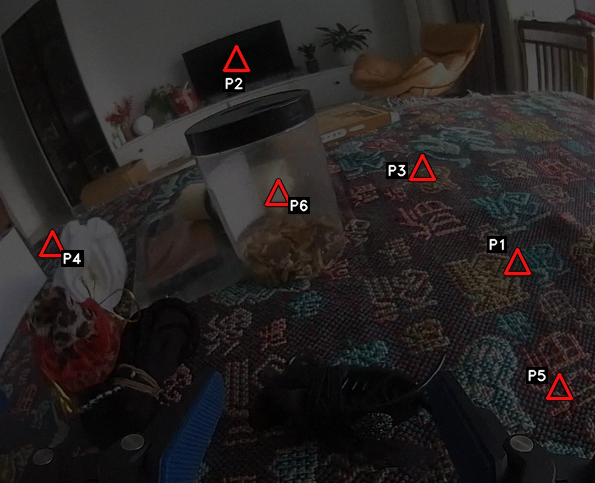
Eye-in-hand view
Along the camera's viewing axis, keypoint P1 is 18.6 centimeters out.
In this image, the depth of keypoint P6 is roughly 19.9 centimeters.
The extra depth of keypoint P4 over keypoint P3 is 22.7 centimeters.
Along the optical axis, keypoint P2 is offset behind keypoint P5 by 243.3 centimeters.
